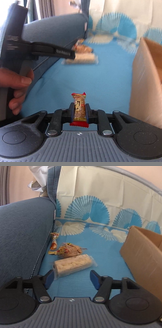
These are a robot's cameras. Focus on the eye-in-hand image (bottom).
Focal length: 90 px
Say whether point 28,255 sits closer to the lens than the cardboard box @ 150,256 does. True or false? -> True
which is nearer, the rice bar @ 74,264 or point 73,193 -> rice bar @ 74,264
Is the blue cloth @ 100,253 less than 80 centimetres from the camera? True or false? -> True
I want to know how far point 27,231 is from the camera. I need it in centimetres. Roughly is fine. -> 16
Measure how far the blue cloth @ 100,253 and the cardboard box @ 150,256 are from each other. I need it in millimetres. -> 187
